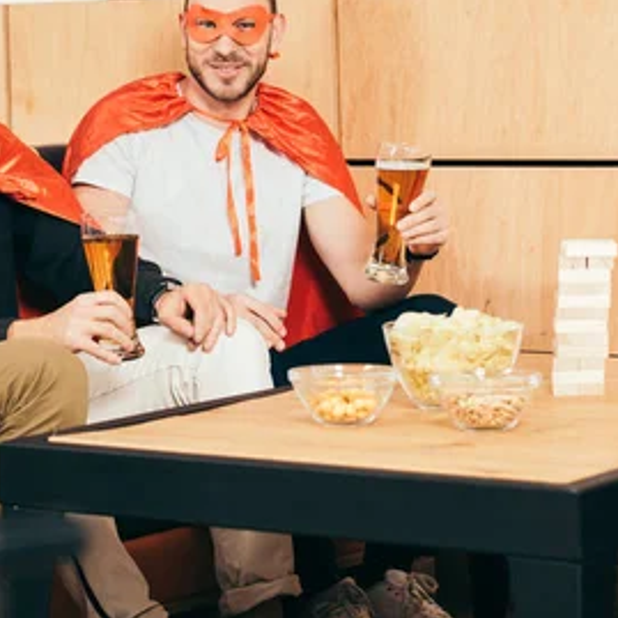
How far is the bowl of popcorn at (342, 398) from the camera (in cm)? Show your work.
Endpoints: (289, 380), (396, 380)
Physical size ≈ 14.9 cm
Apparent size = 396 - 289 = 107 px
Focal length ≈ 2110 px
Depth = focal length · physical size / apparent size = 2110 · 14.9 / 107 = 293.8 cm
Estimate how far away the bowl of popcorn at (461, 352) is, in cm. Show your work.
Endpoints: (385, 345), (521, 345)
Physical size ≈ 19.2 cm
Apparent size = 521 - 385 = 136 px
Depth = focal length · physical size / apparent size = 2110 · 19.2 / 136 = 297.9 cm
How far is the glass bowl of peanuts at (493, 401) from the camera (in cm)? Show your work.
Endpoints: (430, 382), (541, 382)
Physical size ≈ 14.7 cm
Apparent size = 541 - 430 = 111 px
Depth = focal length · physical size / apparent size = 2110 · 14.7 / 111 = 279.4 cm
